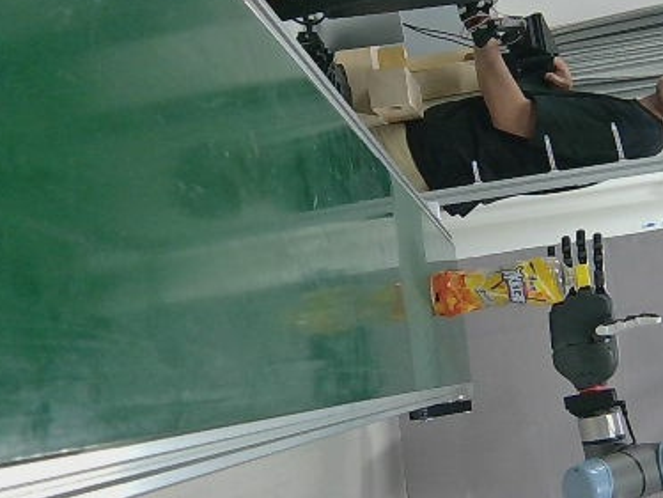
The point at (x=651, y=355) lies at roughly 5.4 ft from the camera.
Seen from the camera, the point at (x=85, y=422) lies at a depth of 0.9 ft.
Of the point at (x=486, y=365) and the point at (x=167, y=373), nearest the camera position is the point at (x=167, y=373).
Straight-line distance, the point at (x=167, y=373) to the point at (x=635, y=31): 9.0 ft.
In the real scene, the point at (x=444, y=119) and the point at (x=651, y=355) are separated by 2.5 ft, point to point.
